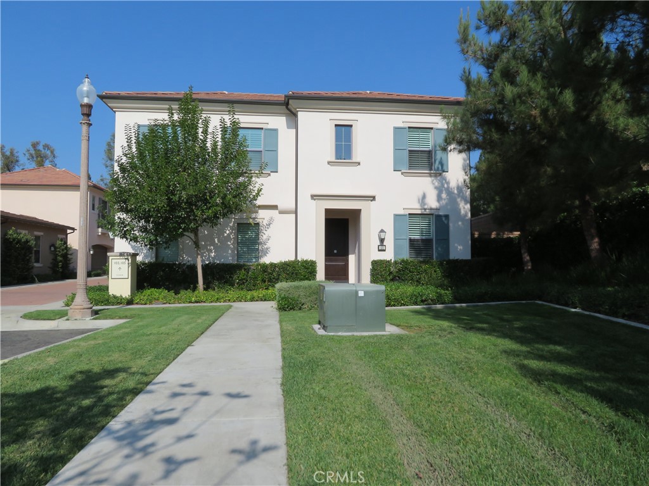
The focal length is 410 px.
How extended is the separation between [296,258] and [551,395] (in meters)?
10.9

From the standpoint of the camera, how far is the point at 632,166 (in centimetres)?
586

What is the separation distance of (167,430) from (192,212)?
934 cm

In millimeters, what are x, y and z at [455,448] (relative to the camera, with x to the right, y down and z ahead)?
(959, 1511, 3023)

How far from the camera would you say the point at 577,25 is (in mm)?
6086

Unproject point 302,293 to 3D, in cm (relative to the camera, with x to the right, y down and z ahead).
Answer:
(-58, 130, 1064)

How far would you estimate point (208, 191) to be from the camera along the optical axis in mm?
11984

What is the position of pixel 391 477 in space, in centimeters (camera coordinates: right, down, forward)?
(44, 153, 269)

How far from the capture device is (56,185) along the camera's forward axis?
92.2ft

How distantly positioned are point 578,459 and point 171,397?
3613 mm

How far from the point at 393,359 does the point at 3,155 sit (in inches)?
2520

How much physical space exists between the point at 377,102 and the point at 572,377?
11898 millimetres

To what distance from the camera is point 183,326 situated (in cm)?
816

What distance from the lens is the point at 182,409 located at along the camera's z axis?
3934 millimetres

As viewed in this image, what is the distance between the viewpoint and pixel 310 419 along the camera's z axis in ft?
11.7

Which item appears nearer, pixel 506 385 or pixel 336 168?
pixel 506 385

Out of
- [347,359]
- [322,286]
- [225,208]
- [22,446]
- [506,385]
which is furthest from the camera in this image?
[225,208]

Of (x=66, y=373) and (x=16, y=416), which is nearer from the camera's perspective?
(x=16, y=416)

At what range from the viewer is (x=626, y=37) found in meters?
5.85

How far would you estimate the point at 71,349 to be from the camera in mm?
6340

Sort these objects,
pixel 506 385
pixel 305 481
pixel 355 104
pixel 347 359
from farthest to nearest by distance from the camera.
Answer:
1. pixel 355 104
2. pixel 347 359
3. pixel 506 385
4. pixel 305 481

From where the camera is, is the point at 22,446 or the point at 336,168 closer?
the point at 22,446

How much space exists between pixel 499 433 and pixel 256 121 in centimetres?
1345
